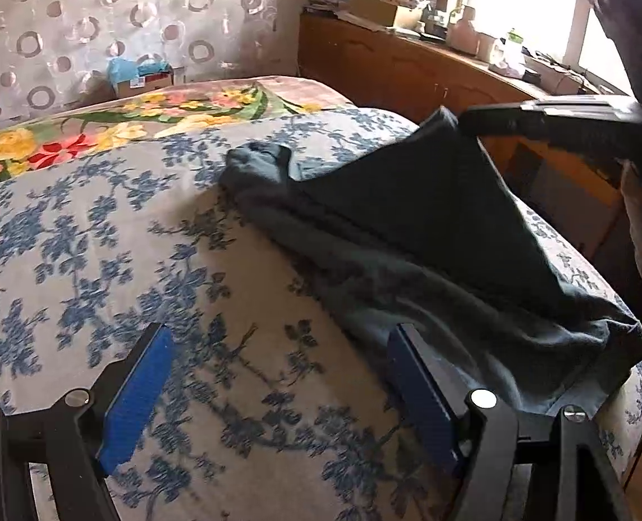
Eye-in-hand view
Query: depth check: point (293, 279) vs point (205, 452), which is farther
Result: point (293, 279)
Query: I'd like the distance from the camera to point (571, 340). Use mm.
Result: 169 millimetres
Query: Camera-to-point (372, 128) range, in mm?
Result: 386 millimetres
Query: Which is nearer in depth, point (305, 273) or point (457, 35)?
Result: point (305, 273)
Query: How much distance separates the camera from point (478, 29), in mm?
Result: 1234 millimetres
